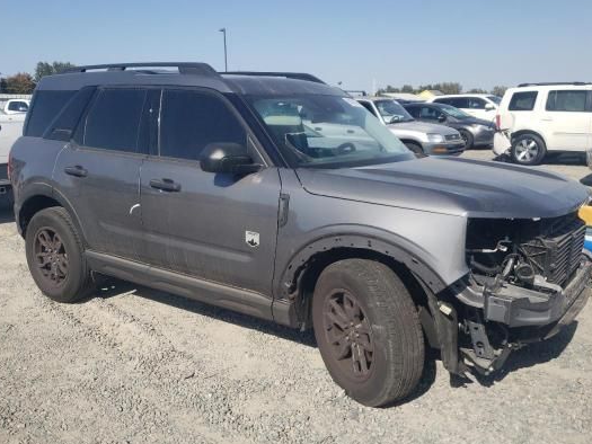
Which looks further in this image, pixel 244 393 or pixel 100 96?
pixel 100 96

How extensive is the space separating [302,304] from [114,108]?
89.9 inches

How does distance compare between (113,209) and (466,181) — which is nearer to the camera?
(466,181)

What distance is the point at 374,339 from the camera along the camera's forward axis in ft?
10.6

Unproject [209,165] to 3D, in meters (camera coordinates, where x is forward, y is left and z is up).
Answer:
(3.56, 0.53, 0.35)

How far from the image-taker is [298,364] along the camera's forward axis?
12.9 feet

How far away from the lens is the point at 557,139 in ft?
44.6

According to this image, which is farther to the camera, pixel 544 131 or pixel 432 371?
pixel 544 131

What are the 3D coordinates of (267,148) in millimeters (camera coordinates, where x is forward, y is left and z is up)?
(3722, 181, 476)

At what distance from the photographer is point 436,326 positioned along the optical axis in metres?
3.13

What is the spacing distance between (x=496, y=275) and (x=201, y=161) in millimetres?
1909

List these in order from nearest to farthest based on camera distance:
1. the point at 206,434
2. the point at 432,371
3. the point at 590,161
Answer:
1. the point at 206,434
2. the point at 432,371
3. the point at 590,161

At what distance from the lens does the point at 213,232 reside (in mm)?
3889

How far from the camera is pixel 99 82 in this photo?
4836 millimetres

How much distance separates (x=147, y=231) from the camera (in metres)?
4.32

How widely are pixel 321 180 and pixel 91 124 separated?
2.32m

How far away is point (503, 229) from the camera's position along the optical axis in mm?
3312

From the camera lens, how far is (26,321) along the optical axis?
15.7 ft

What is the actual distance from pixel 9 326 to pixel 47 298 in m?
0.62

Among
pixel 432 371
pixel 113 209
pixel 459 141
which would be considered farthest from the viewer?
pixel 459 141

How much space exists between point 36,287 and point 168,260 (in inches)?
81.6

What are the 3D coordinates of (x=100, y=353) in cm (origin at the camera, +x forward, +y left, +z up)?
(420, 142, -96)

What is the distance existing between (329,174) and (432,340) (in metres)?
1.17
